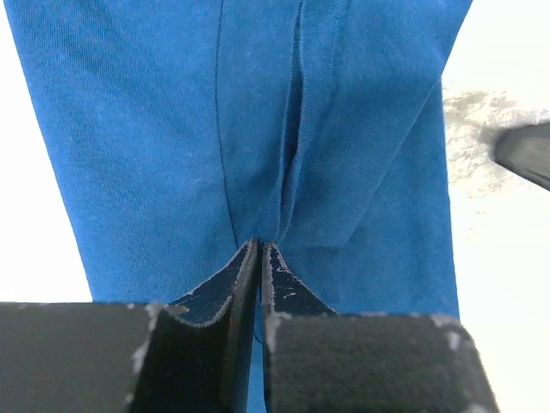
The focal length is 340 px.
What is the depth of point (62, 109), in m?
0.139
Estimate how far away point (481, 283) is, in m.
0.215
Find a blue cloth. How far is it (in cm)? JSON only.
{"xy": [207, 125], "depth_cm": 15.1}
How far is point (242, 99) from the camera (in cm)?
15.2
